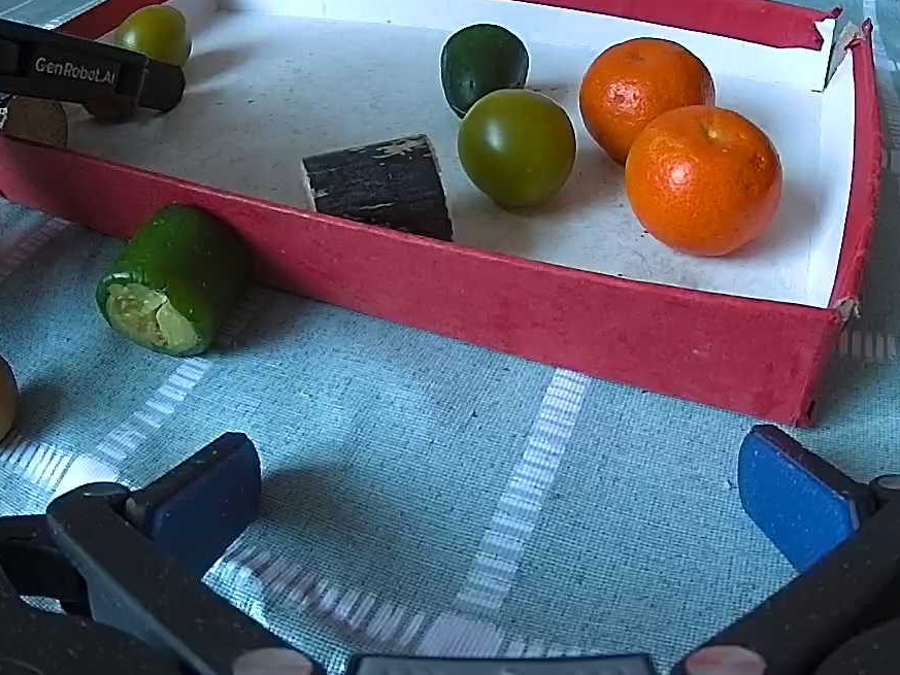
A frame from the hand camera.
Would you mind estimating how wide the green fruit at (x=517, y=144) is in inches? Answer: 1.4 in
Depth estimate for the orange at (x=700, y=177), please. (in inches) Answer: 7.8 in
What width must the gripper clear to close on the orange at (x=700, y=177) in inches? Answer: 1.7 in
The orange at (x=700, y=177) is how far from the green tomato at (x=156, y=28) in inches? Answer: 9.2 in
